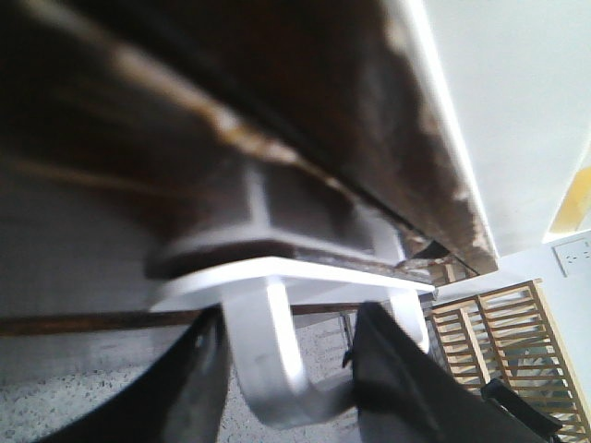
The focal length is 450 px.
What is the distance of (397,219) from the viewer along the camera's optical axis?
0.300 ft

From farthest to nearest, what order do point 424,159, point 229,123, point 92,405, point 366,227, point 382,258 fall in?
point 92,405, point 382,258, point 366,227, point 424,159, point 229,123

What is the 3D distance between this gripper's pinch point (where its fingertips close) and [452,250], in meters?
0.076

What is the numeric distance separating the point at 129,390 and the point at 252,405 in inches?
1.29

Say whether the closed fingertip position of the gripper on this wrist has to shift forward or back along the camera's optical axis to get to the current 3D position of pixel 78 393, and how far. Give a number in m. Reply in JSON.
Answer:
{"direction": "forward", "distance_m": 0.124}

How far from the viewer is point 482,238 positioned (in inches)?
6.12

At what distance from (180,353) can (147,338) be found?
7.9cm

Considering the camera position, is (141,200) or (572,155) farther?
(572,155)

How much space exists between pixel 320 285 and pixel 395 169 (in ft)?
0.208

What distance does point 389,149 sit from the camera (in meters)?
0.056

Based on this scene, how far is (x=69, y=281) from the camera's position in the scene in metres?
0.075

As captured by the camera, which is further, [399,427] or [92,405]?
[92,405]

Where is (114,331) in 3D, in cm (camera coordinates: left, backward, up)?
(5.0, -12.6, -3.5)

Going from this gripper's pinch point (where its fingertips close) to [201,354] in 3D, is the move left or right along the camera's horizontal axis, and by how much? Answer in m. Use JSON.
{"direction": "left", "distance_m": 0.017}

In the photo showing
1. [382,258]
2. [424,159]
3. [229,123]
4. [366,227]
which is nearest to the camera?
[229,123]

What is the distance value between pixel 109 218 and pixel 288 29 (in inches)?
1.32

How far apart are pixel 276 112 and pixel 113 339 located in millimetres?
121

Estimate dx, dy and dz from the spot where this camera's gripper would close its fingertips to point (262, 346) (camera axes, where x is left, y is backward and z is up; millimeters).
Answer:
(7, 18, 2)

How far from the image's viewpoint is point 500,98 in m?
0.068

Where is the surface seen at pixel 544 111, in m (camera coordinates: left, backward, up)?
(-0.042, -0.077, 0.015)

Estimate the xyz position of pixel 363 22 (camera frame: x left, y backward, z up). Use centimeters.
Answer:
(-0.5, -3.6, 1.4)

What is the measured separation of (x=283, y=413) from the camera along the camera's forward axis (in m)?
0.096

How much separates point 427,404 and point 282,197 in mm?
40

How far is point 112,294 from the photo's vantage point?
0.294 ft

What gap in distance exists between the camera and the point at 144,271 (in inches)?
3.14

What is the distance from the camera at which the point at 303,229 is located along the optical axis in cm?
8.2
